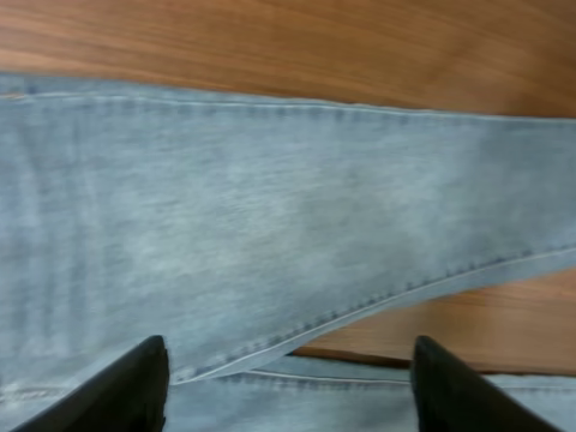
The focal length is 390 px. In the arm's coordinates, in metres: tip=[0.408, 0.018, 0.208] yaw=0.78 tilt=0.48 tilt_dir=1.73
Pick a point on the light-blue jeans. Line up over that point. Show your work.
Light-blue jeans: at (222, 221)
Where the gripper would land: (211, 239)
Gap right in the picture ≈ 0.009 m
Gap up in the picture ≈ 0.015 m
Picture right, in the arm's axes = (cos(yaw), sin(yaw)) = (cos(0.78), sin(0.78)) = (0.711, 0.703)
Picture up, in the arm's axes = (-sin(yaw), cos(yaw)) = (-0.703, 0.711)
Move = gap right * picture right + gap up * picture up = 0.009 * (0.711, 0.703) + 0.015 * (-0.703, 0.711) = (-0.004, 0.017) m
New position = tip + move = (0.408, 0.018) + (-0.004, 0.017) = (0.404, 0.035) m
Length of the move = sqrt((-0.004)^2 + 0.017^2) = 0.017 m
Lined up already (within 0.02 m)? 0.017 < 0.02, so yes
